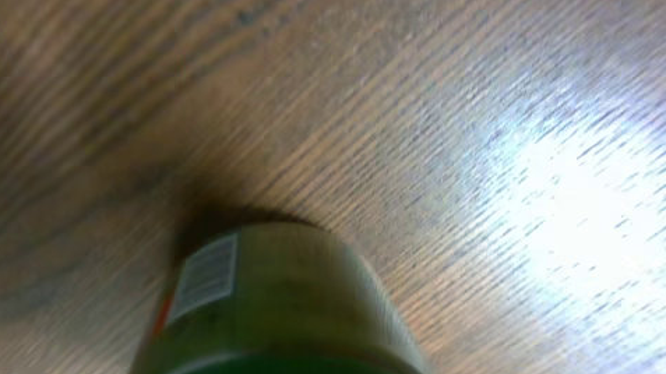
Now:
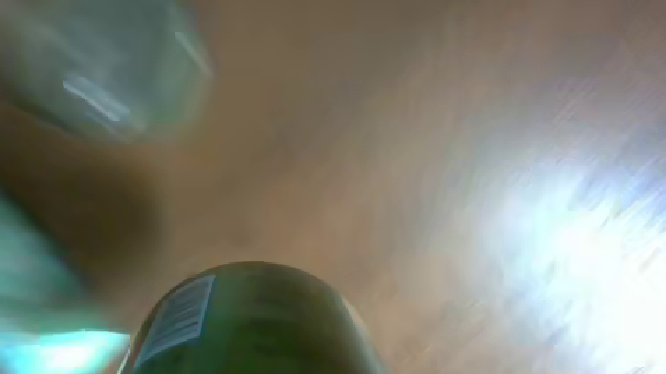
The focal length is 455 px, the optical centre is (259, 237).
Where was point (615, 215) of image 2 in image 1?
out of view
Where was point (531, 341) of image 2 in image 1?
[624, 360]
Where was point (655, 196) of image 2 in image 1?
out of view
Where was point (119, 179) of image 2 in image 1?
out of view
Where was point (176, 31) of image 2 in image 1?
out of view
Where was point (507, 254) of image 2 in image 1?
[621, 220]
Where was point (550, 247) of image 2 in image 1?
out of view
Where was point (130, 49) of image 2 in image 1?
out of view
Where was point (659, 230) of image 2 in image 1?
out of view
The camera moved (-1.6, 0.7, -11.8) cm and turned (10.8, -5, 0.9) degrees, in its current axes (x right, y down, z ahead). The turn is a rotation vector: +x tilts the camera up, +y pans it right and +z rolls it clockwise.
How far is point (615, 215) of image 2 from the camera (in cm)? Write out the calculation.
Same point in image 1: out of view, so can't triangulate
Depth by eye: about 22.6 cm
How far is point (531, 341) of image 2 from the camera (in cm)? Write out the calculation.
Same point in image 1: (624, 360)
Lens distortion: small
Without the rotation = (624, 360) rotated by (-10.8, 5, -0.9) degrees = (730, 466)
Shift in x = 730 - 531 = 199 px
Pixels from centre = 730 - 259 = 471 px
Depth = (focal length * move right - pixels from centre * move ahead) / shift = (455 * (-1.6) - 471 * (-11.8)) / 199 = (-728 - (-5557.8)) / 199 = 4829.8 / 199 = 24.3 cm
